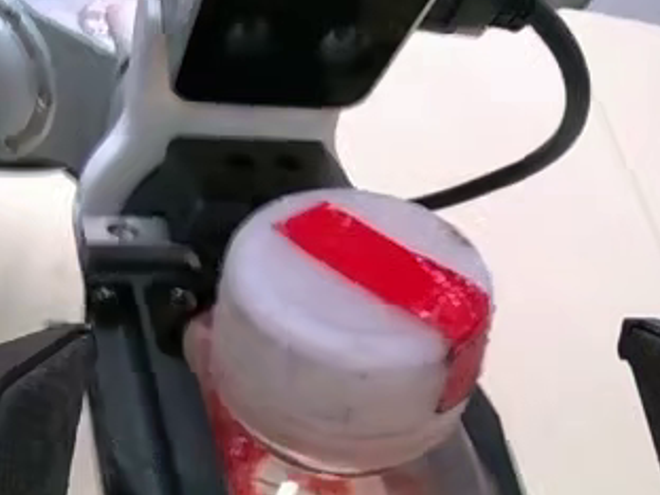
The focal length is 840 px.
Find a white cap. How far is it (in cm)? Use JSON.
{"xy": [341, 375], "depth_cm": 10.1}
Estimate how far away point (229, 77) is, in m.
0.159
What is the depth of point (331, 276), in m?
0.108
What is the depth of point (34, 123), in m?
0.253
